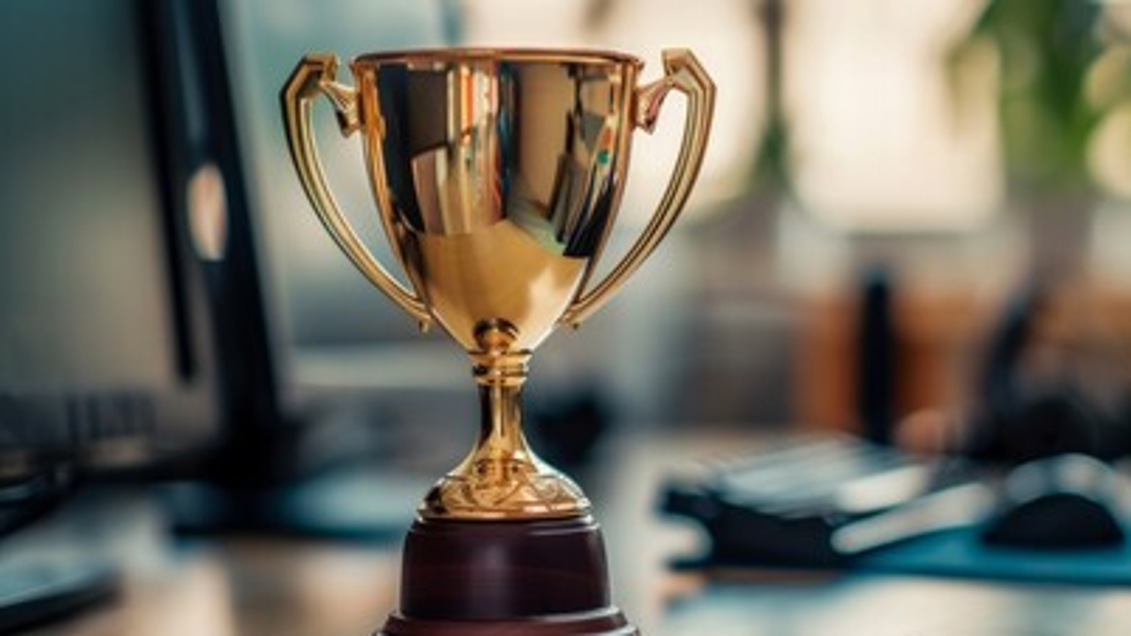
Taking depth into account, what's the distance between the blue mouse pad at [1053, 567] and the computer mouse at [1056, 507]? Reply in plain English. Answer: The direct distance between the blue mouse pad at [1053, 567] and the computer mouse at [1056, 507] works out to 0.10 m.
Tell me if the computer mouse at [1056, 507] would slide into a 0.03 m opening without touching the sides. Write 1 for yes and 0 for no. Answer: 0
